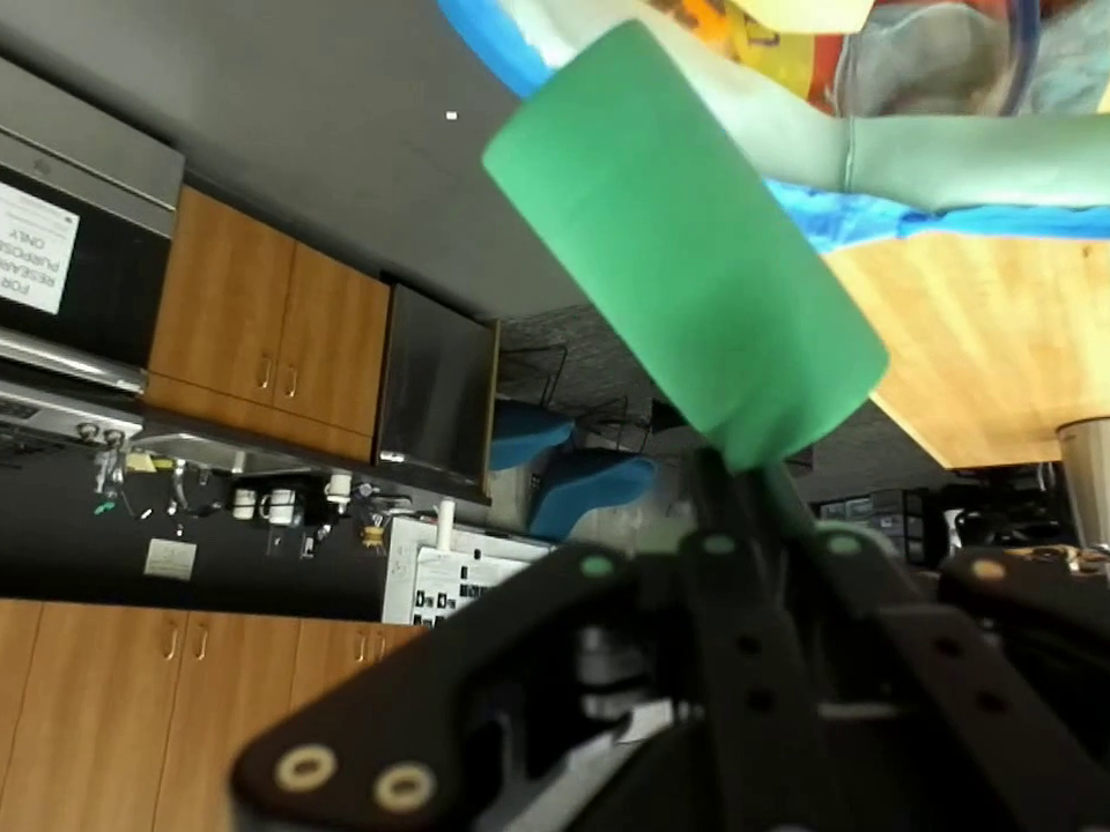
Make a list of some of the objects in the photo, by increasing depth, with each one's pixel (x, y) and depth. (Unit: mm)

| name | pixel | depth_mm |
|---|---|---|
| wooden cabinet | [258, 329] | 2253 |
| wooden cabinet | [237, 673] | 2333 |
| white paper sign | [175, 559] | 2490 |
| blue chair | [520, 431] | 2882 |
| blue chair | [581, 481] | 2950 |

